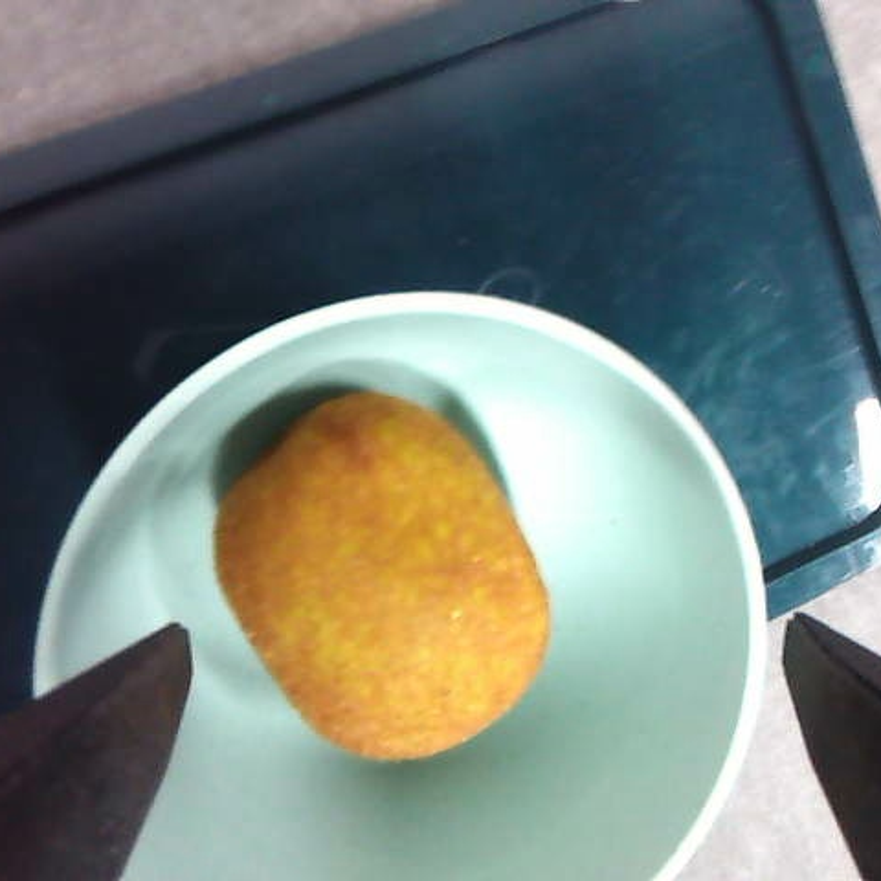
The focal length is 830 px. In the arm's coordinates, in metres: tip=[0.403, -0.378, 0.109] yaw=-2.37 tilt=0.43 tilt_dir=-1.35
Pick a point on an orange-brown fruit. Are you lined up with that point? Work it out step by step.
Orange-brown fruit: at (382, 575)
Going straight down, the gripper lands at: (463, 609)
Error right in the image ≈ -0.014 m
Error up in the image ≈ 0.007 m
Image right, in the arm's axes = (cos(yaw), sin(yaw)) = (cos(-2.37), sin(-2.37)) = (-0.717, -0.697)
Image up, in the arm's axes = (-sin(yaw), cos(yaw)) = (0.697, -0.717)
Move = error right · image right + error up · image up = -0.014 · (-0.717, -0.697) + 0.007 · (0.697, -0.717) = (0.015, 0.005) m
Goal = tip + move = (0.403, -0.378) + (0.015, 0.005) = (0.418, -0.373) m
Length of the move = √(0.015² + 0.005²) = 0.016 m
Lined up (within 0.02 m)? 0.016 < 0.02, so yes
